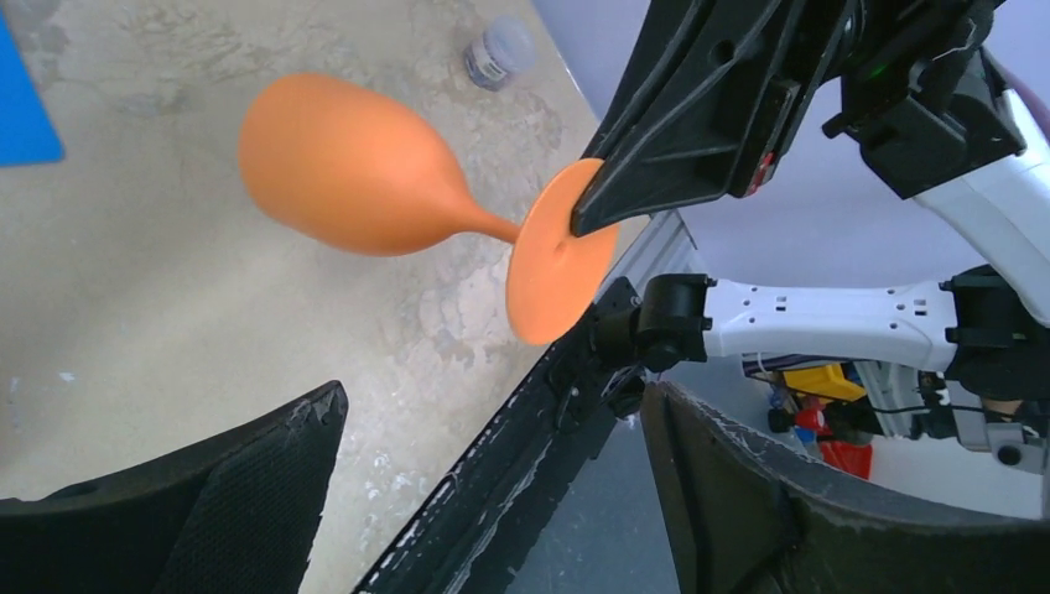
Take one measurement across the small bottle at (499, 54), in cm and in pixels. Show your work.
Physical span ≈ 5.4 cm
Opposite edges: (482, 36), (519, 74)
Span in the image = sqrt((519 - 482)^2 + (74 - 36)^2) = 53 px
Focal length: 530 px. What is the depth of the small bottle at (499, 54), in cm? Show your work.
Depth = focal length * physical span / span in the image = 530 * 5.4 / 53 = 54.0 cm
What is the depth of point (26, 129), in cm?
31.2
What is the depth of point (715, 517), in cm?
11.0
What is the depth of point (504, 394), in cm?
52.4
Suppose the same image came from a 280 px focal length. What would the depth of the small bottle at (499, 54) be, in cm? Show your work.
Depth = focal length * physical span / span in the image = 280 * 5.4 / 53 = 28.5 cm
